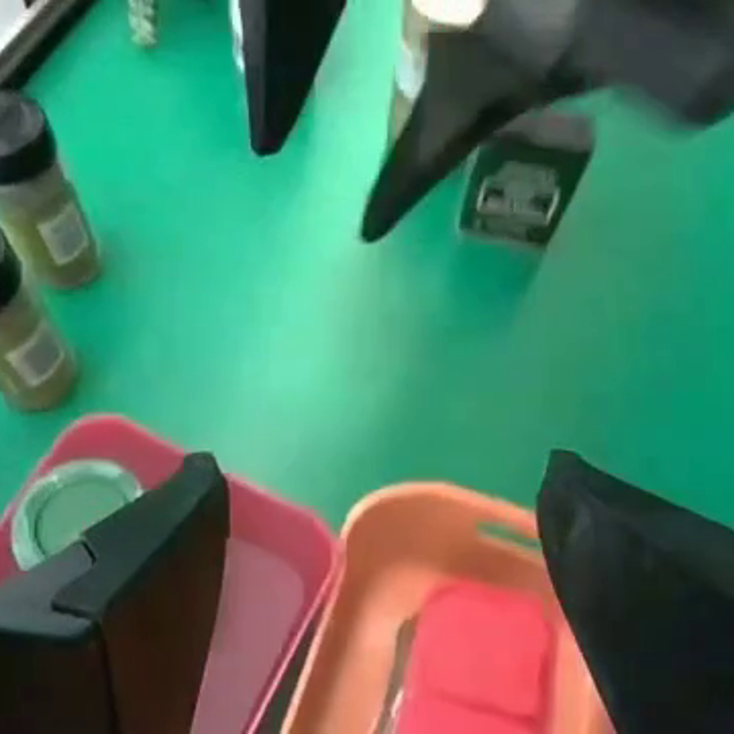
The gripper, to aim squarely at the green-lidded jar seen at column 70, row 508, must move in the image down.
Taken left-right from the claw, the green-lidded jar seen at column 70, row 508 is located 9cm to the left.
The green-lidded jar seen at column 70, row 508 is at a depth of 22cm.
